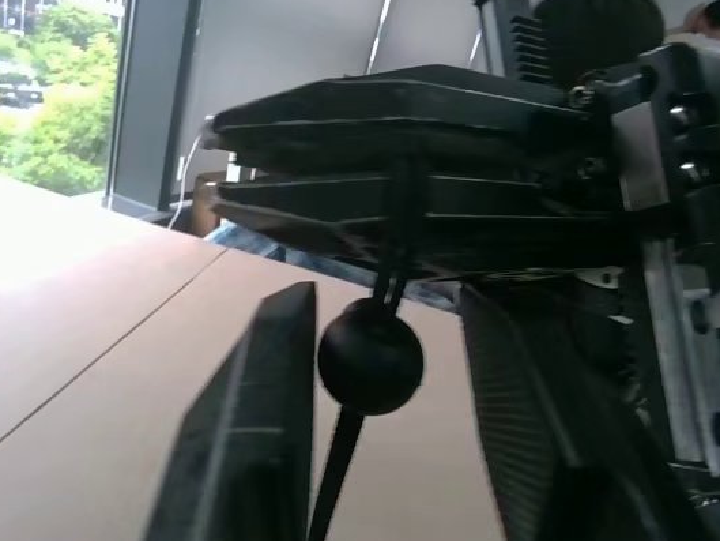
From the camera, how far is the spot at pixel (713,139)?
91 mm
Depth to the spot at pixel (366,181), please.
82 mm
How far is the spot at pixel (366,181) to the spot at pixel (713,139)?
60 mm
